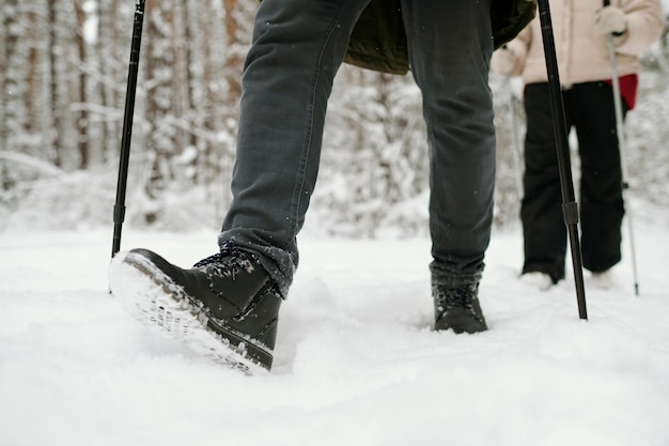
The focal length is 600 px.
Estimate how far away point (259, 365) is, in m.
0.983
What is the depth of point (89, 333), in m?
1.057
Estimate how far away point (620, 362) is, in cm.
93.9
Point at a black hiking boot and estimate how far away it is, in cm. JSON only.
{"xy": [204, 303], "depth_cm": 93.0}
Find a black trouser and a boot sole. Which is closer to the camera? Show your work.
Black trouser: at (593, 180), depth ≈ 224.4 cm
Boot sole: at (174, 312), depth ≈ 89.0 cm
Comparison: 89.0 < 224.4
Closer: boot sole
